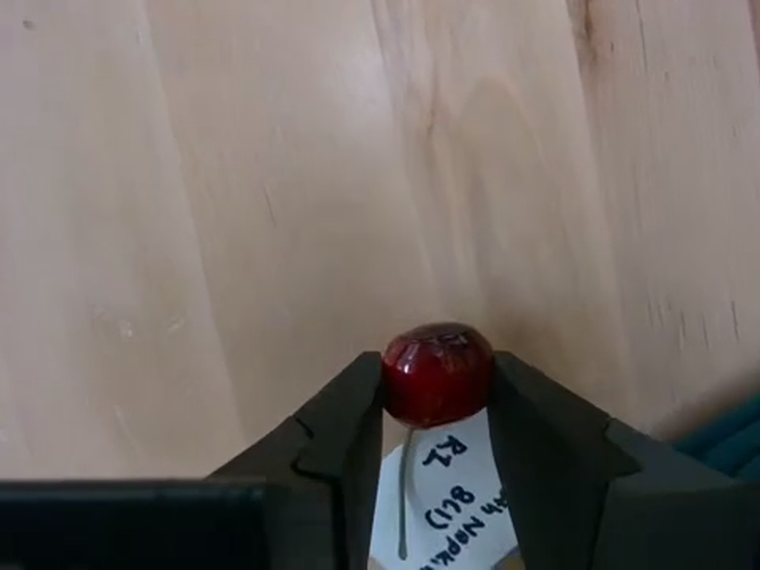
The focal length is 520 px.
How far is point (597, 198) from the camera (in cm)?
11.8
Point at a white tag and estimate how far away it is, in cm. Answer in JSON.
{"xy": [461, 535], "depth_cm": 11.6}
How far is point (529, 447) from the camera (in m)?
0.081
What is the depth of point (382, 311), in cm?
11.4
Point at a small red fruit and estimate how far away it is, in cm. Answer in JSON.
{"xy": [440, 357], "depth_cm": 9.8}
